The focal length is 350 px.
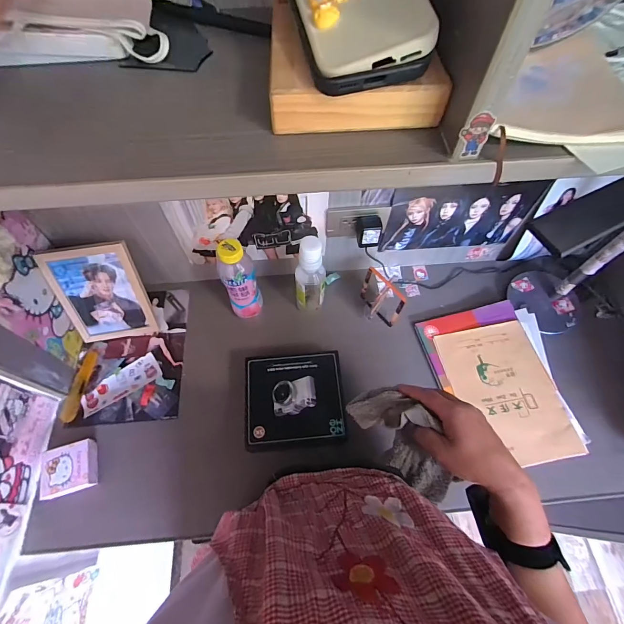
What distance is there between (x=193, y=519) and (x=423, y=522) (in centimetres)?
43.2

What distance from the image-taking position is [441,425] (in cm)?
41.9

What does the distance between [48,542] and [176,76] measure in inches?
27.84

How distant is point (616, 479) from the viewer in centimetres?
65.7

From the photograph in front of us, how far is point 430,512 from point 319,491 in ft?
0.352

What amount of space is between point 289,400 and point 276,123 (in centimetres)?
45.7

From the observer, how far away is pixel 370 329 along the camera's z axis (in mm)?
754

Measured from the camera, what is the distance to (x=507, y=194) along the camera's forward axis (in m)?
0.664

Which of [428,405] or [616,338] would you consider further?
[616,338]

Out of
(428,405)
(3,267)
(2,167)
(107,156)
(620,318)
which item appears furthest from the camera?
(620,318)

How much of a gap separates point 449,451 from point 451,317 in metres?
0.477

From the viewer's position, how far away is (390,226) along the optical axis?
685 millimetres

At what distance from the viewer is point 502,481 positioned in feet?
1.204

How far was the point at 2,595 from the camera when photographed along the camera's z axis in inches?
20.17

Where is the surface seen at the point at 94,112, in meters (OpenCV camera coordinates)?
(-0.202, -0.185, 0.324)

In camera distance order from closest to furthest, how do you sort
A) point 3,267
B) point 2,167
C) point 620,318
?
point 2,167, point 3,267, point 620,318

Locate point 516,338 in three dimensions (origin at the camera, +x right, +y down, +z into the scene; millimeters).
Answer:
(434, 55, 739)

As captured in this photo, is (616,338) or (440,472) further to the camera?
(616,338)

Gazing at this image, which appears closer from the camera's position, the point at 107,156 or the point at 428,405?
the point at 107,156

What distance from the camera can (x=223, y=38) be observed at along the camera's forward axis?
0.340m

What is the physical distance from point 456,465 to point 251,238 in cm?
51.3

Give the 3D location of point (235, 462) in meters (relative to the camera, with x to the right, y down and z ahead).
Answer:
(-0.136, 0.267, 0.622)

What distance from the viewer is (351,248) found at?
2.444ft
